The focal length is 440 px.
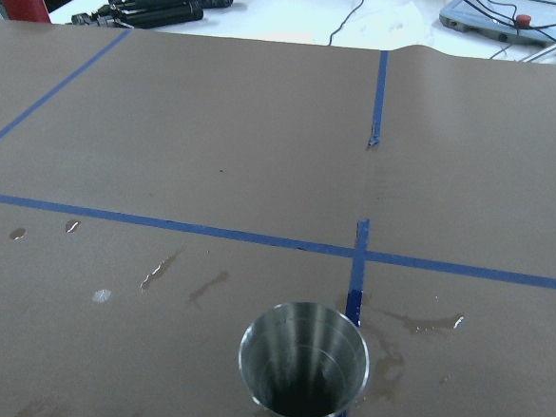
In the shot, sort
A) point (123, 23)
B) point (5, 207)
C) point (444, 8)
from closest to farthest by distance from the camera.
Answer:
point (5, 207), point (123, 23), point (444, 8)

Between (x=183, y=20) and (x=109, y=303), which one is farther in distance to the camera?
(x=183, y=20)

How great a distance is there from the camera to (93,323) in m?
0.311

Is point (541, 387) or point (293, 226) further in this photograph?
point (293, 226)

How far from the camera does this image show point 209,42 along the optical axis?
67.7 cm

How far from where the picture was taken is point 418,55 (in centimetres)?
62.7

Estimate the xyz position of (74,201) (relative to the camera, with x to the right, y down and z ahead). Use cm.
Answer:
(-18.7, -0.6, 41.0)

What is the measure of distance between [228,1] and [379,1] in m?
0.372

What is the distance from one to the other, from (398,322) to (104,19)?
0.880 metres

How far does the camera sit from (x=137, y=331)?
305mm

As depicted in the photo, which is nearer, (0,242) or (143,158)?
(0,242)

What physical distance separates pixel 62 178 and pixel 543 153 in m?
0.485

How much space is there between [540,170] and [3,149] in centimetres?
55.3

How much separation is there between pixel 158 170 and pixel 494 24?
0.805m

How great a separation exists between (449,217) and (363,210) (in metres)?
0.074

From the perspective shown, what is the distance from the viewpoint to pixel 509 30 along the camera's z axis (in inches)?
34.88

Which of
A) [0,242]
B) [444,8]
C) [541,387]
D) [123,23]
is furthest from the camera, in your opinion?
[444,8]

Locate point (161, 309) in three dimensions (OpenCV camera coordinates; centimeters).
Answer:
(-8.4, 7.2, 31.9)

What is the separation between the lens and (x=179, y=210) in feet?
1.306

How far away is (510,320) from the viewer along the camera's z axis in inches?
11.98

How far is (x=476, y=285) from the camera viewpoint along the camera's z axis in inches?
12.90

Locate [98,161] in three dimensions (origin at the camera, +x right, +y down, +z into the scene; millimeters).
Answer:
(-183, -47, 455)

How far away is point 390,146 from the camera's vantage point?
1.524 feet
